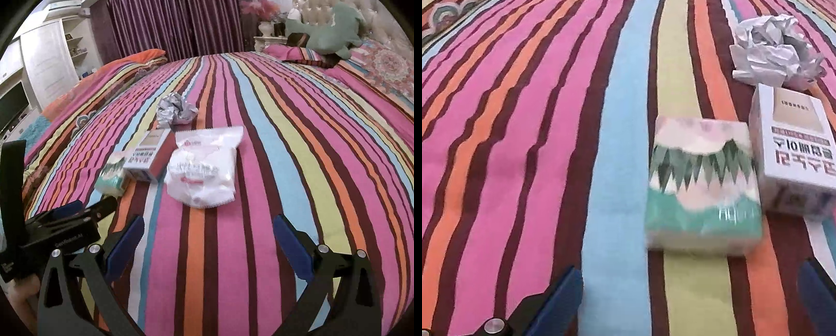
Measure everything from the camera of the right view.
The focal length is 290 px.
Measure the straight-line distance from the surface at (541,257) to the surface at (817,168). Answer in inches. Just the number.

5.5

What's the front-to-back distance from the surface at (598,117) to the surface at (800,29), relative to the camera? Answer in inches. Just the number.

5.1

Could you check if the surface at (699,52) is closer to the camera than 4 in?

no

Looking at this photo, what's the depth of the surface at (541,257)? Answer in inches. Just the number.

5.0

Which object lies further away from the lens, the surface at (785,84) or the surface at (773,130)?

surface at (785,84)

How much distance separates the camera from the surface at (817,168)? Answer in inches. Just the number.

4.7

